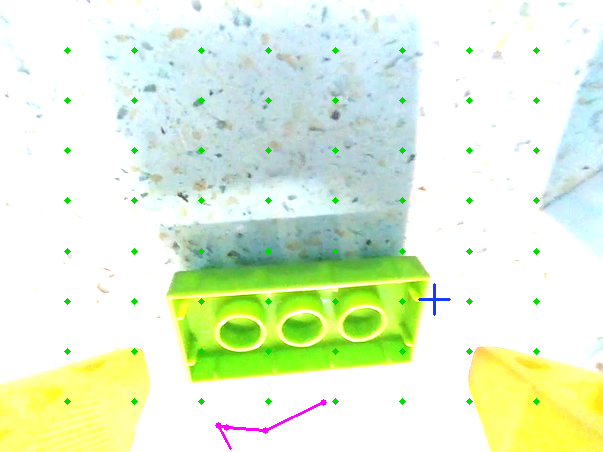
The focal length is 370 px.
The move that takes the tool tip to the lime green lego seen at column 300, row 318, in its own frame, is 0.00m left, 0.01m up and 0.01m forward.
